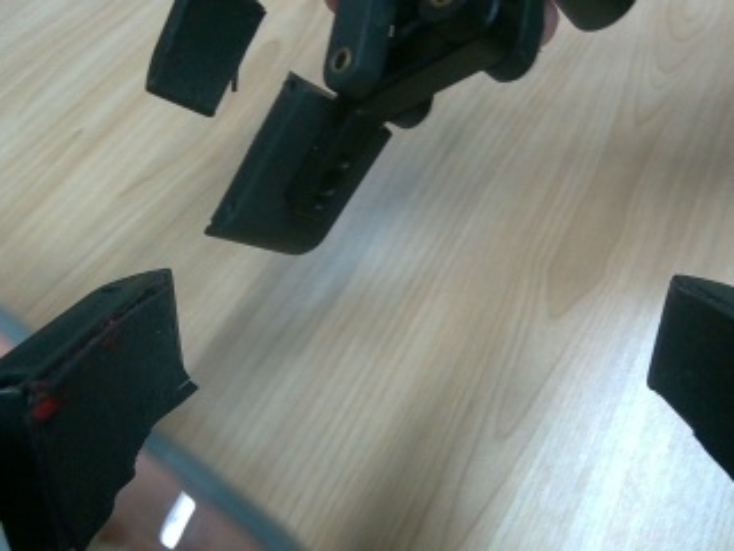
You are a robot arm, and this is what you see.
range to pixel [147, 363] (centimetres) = 7.4
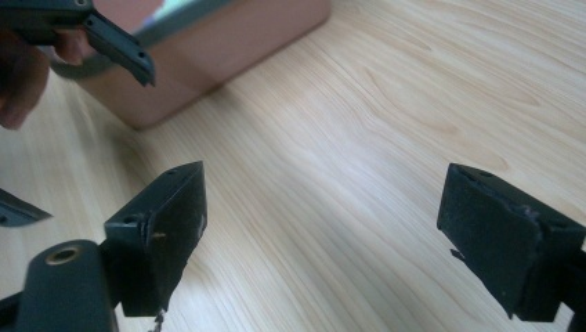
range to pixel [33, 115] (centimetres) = 33.0
